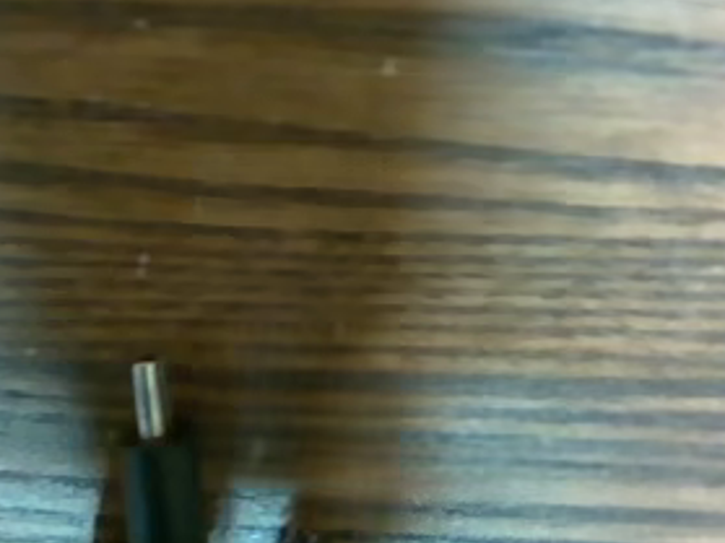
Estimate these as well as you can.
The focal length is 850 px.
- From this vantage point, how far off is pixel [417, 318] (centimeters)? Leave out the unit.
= 8.6
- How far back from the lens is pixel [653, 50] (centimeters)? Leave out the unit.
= 7.9
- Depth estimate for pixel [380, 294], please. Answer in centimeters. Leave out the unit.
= 8.4
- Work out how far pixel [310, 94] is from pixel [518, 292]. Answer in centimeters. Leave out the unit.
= 2.8
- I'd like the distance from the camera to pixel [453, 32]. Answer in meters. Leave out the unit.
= 0.076
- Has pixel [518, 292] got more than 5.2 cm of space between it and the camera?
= yes
